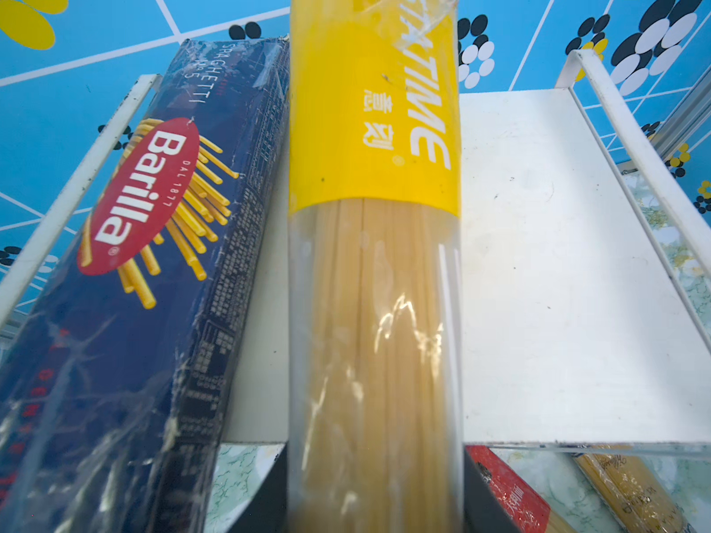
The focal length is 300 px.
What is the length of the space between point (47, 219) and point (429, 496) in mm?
194

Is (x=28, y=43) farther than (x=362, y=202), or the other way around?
(x=28, y=43)

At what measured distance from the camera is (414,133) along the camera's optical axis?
0.079m

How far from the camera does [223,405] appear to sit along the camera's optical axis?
0.118 metres

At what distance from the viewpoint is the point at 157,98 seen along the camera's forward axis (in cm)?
16.5

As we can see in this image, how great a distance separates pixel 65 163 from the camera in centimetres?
34.3

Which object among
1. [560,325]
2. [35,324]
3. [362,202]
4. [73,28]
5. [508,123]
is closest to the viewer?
[362,202]

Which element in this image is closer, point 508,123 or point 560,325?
point 560,325

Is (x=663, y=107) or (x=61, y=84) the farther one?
(x=663, y=107)

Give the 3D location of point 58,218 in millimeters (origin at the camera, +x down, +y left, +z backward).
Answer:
(-22, 141, -150)

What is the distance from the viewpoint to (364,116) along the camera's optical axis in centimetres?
7.8

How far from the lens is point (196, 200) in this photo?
12.7 cm

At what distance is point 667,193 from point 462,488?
0.145m

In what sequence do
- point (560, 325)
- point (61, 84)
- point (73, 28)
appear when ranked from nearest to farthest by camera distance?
point (560, 325)
point (73, 28)
point (61, 84)

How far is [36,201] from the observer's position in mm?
372

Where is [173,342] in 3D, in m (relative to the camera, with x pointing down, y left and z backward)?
(0.022, 0.058, -0.101)

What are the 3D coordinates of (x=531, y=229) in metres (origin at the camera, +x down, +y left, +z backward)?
(-0.018, -0.090, -0.146)

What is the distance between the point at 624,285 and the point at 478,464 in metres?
0.311

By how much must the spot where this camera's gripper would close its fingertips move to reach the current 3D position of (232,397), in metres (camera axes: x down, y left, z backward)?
(0.005, 0.055, -0.031)

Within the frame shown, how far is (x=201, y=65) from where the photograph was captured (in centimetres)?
17.8

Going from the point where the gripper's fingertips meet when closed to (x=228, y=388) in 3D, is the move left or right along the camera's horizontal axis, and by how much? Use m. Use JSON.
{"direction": "left", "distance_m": 0.054}

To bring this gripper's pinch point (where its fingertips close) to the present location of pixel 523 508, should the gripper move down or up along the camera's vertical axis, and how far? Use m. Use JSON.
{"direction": "down", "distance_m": 0.204}

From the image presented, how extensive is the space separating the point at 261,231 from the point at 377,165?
95 millimetres

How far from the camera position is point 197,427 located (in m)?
0.102

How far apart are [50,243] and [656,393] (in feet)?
0.857

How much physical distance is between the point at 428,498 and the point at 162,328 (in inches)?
3.53

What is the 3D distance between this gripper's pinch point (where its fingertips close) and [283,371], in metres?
0.048
